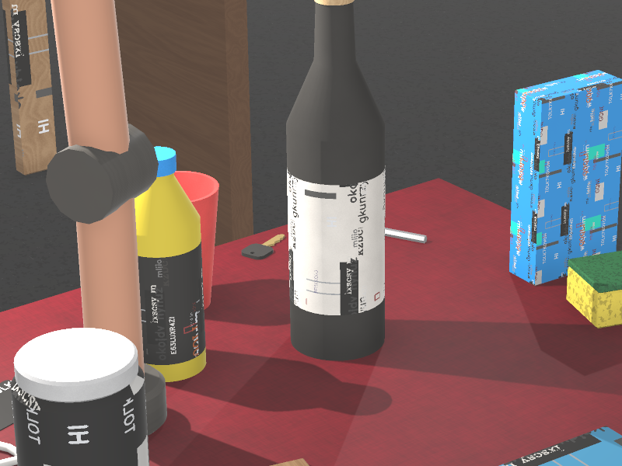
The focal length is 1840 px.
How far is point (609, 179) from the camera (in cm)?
158.1
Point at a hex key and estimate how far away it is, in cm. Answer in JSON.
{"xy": [405, 235], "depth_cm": 166.5}
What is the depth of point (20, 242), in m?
3.770
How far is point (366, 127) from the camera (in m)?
1.387
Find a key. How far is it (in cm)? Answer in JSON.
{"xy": [262, 248], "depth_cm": 164.6}
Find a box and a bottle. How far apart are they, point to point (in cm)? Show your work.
Box: at (564, 173), depth: about 154.9 cm
Bottle: at (170, 275), depth: about 139.1 cm
Offset in the image plane: about 33.0 cm
Depth offset = 154.9 - 139.1 = 15.8 cm
Total distance = sqrt(offset in the image plane^2 + depth offset^2) = sqrt(33.0^2 + 15.8^2) = 36.6 cm
